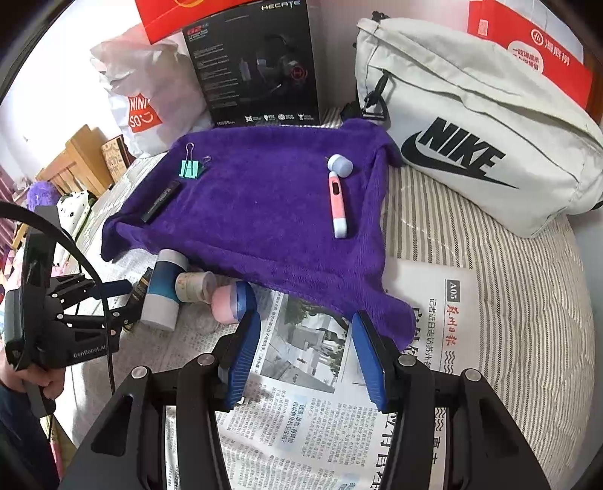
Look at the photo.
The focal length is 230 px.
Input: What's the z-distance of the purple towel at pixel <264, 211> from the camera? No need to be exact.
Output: about 25 centimetres
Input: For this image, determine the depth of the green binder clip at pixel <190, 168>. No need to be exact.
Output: about 30 centimetres
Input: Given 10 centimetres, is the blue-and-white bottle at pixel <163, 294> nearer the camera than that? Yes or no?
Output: no
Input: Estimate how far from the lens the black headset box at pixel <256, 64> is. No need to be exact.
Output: about 26 centimetres
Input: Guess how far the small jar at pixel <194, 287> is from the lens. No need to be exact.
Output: about 18 centimetres
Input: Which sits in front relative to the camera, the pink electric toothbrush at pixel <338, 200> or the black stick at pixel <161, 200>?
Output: the pink electric toothbrush
